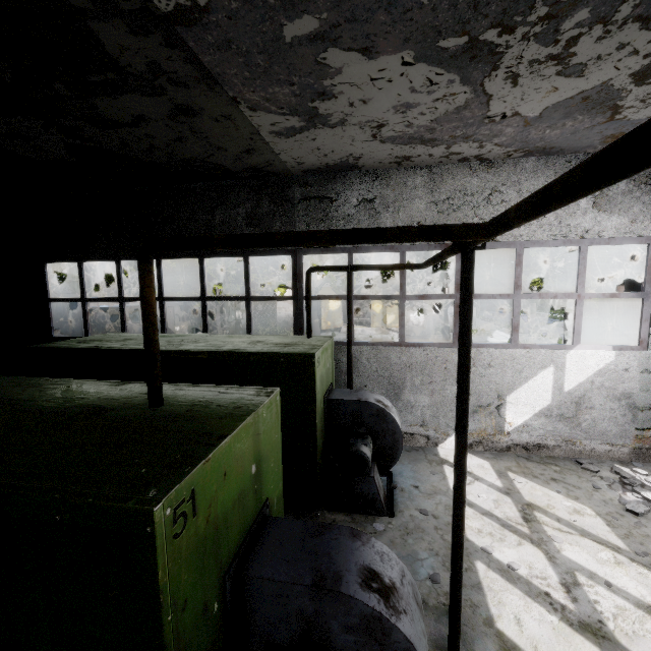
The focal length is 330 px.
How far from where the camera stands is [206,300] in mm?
9016

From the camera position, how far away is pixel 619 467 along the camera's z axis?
7.30m

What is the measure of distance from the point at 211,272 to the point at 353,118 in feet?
50.8

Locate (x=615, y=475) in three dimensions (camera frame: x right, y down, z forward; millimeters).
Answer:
(6252, 3230, 7008)

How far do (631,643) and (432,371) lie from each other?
510cm

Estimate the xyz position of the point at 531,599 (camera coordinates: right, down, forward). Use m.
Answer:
(2.70, 3.60, 4.27)

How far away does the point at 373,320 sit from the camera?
1212 inches

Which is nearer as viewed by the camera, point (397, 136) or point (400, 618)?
point (400, 618)

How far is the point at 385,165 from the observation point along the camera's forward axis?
298 inches

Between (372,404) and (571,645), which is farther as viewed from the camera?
(372,404)

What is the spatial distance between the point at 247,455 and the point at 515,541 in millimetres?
5047

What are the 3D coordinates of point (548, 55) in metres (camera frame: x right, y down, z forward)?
(2.75, -3.33, 4.01)

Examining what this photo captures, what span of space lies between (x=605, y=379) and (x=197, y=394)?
875cm

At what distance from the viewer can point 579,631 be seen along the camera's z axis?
3875 millimetres

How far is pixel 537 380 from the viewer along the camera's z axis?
7707 millimetres

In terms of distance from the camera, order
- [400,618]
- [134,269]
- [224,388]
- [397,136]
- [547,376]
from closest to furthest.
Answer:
[400,618] → [224,388] → [397,136] → [547,376] → [134,269]

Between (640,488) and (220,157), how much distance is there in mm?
10850

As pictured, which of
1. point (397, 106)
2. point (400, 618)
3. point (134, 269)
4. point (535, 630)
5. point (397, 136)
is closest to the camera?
point (400, 618)

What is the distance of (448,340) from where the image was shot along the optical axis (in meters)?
13.9

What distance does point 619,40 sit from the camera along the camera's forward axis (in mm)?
3777

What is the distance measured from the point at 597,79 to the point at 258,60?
4620 mm

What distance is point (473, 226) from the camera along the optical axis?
2391mm
